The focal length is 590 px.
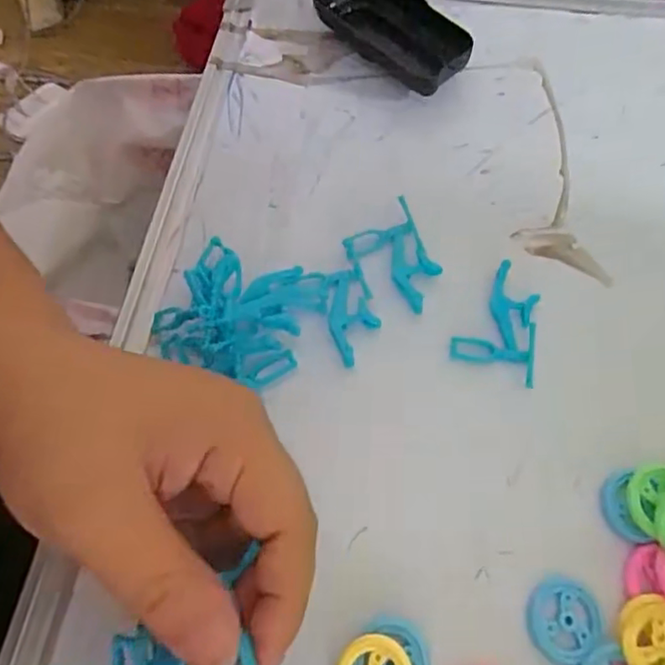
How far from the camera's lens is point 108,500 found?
0.195m

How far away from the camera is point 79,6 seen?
1.225 meters

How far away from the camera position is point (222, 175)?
34.0 cm

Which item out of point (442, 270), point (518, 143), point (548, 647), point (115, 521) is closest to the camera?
point (115, 521)

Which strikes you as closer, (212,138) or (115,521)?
(115,521)

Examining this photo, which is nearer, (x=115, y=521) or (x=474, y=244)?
(x=115, y=521)

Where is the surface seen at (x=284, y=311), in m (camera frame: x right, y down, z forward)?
(-0.022, -0.012, 0.291)

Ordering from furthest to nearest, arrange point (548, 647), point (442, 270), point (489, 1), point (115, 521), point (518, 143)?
point (489, 1), point (518, 143), point (442, 270), point (548, 647), point (115, 521)

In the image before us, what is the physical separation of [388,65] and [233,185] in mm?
131

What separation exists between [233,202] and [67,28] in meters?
1.203

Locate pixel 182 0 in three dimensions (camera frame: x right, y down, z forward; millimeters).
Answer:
(-298, -662, 1131)

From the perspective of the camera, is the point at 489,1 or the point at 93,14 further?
the point at 93,14

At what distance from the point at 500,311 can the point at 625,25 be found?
0.250 meters

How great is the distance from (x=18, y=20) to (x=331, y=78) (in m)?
1.220

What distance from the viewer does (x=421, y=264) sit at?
0.994ft

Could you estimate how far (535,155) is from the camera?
335 millimetres

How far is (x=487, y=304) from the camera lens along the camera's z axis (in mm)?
297

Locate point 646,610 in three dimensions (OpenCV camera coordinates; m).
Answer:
(0.123, 0.107, 0.234)

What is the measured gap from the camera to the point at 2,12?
124.5 cm

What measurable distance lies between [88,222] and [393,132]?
15.45 inches

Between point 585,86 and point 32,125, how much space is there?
0.997 meters

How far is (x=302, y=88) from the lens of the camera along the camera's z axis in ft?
1.196

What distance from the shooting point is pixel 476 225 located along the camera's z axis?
1.051ft
